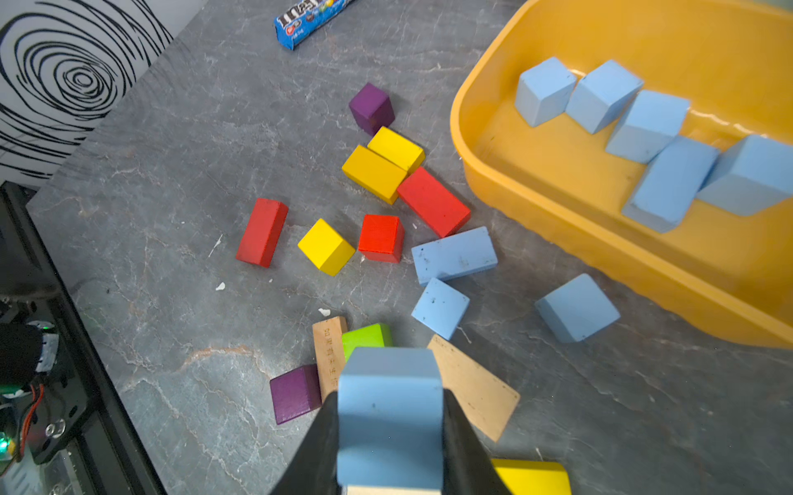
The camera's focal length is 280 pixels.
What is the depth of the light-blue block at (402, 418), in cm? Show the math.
True size: about 2.9 cm
Endpoints: (338, 417), (442, 419)
Apparent size = sqrt((442 - 338)^2 + (419 - 417)^2) = 104 px
Depth = focal length * true size / apparent size = 280 * 2.9 / 104 = 7.8 cm
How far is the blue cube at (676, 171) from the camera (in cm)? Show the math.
True size: about 6.3 cm
Endpoints: (646, 226), (694, 140)
Apparent size = sqrt((694 - 646)^2 + (226 - 140)^2) = 98 px
Depth = focal length * true size / apparent size = 280 * 6.3 / 98 = 18.0 cm
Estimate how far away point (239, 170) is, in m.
0.313
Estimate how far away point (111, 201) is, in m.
0.354
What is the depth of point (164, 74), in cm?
40.5
